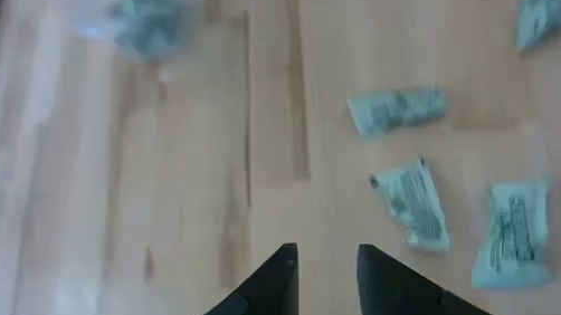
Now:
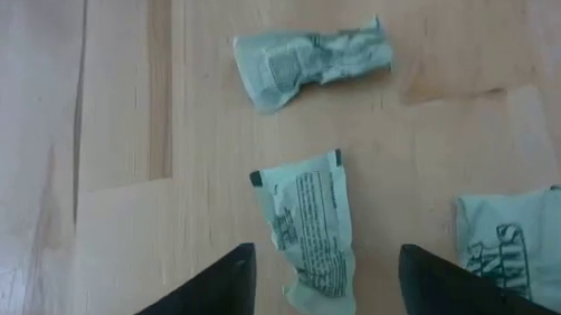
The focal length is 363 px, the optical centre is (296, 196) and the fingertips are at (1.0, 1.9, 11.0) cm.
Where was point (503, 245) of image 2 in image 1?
[513, 207]
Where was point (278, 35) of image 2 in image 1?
[375, 92]
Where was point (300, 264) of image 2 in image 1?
[412, 224]
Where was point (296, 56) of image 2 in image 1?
[387, 106]
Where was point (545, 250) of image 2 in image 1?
[536, 208]
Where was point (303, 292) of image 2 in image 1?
[417, 238]
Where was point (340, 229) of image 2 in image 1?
[431, 203]
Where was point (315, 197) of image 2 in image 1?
[413, 186]
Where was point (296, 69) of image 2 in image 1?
[386, 114]
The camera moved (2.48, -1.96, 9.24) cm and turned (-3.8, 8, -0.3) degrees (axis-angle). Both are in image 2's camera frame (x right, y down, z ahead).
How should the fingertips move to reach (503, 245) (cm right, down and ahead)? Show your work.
In image 1: (513, 207)
Lens distortion: small
Without the rotation = (513, 207) rotated by (3.8, -8, 0.3) degrees = (449, 184)
Disparity in y = 184 - 245 = -61 px
Pixels from centre = 184 - 196 = -12 px
Depth = (focal length * move down - pixels from centre * move ahead) / disparity = (363 * (-1.96) - (-12) * 9.24) / (-61) = (-711.48 - (-110.88)) / (-61) = -600.6 / (-61) = 9.8 cm
Right of the camera = (x - centre x) * depth / focal length = (503 - 296) * 9.8 / 363 = 5.6 cm
Down from the camera = (y - centre y) * depth / focal length = (245 - 196) * 9.8 / 363 = 1.3 cm
From the fingertips = (right, down, depth) - fingertips = (5.6, 1.3, 9.8) - (1.0, 1.9, 11.0) = (4.6, -0.6, -1.2) cm
Between the fingers? maybe
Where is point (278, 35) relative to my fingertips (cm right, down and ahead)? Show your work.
In image 1: (375, 92)
Lens distortion: small
Without the rotation = (375, 92) rotated by (3.8, -8, 0.3) degrees = (325, 68)
Disparity in x = 325 - 278 = 47 px
Pixels from centre = 325 - 296 = 29 px
Depth = (focal length * move right - pixels from centre * move ahead) / disparity = (363 * 2.48 - 29 * 9.24) / 47 = (900.24 - 267.96) / 47 = 632.28 / 47 = 13.5 cm
Right of the camera = (x - centre x) * depth / focal length = (278 - 296) * 13.5 / 363 = -0.7 cm
Down from the camera = (y - centre y) * depth / focal length = (35 - 196) * 13.5 / 363 = -6.0 cm
From the fingertips = (right, down, depth) - fingertips = (-0.7, -6.0, 13.5) - (1.0, 1.9, 11.0) = (-1.7, -7.9, 2.5) cm
Between the fingers? no
